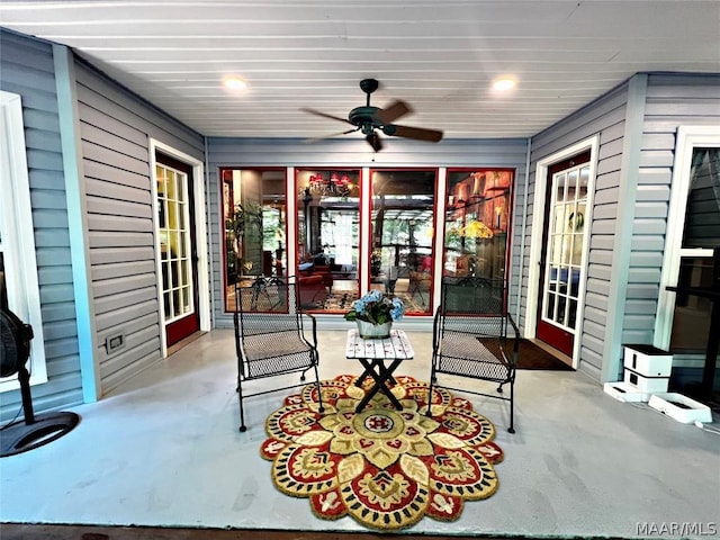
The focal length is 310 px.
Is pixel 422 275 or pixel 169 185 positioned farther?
pixel 422 275

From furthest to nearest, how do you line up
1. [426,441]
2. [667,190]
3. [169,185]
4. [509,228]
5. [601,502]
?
[509,228] > [169,185] > [667,190] > [426,441] > [601,502]

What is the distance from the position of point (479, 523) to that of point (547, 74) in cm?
305

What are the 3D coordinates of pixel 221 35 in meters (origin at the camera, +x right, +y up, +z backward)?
(-0.90, 1.52, -2.00)

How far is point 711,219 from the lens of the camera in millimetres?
2572

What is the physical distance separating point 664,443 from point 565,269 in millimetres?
1915

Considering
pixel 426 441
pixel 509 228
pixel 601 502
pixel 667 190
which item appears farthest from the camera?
pixel 509 228

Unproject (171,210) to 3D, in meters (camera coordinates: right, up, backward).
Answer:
(-2.18, 0.68, -3.57)

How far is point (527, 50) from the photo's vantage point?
2.14 meters

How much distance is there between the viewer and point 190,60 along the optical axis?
229cm

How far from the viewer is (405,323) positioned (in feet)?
14.0

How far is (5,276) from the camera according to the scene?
2.07 meters

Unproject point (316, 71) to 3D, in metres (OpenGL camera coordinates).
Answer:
(-0.34, 1.56, -2.44)

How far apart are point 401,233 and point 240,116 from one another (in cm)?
239

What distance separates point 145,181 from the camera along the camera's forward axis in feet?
9.72

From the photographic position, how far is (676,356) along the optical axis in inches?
104

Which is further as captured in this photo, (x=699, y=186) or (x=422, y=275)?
(x=422, y=275)

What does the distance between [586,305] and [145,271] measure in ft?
14.0

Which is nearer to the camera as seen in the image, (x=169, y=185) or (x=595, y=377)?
(x=595, y=377)

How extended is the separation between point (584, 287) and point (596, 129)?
1.49 meters

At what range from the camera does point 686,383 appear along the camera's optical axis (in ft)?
8.86

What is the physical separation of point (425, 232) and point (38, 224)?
378 cm

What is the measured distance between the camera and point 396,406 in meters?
2.25
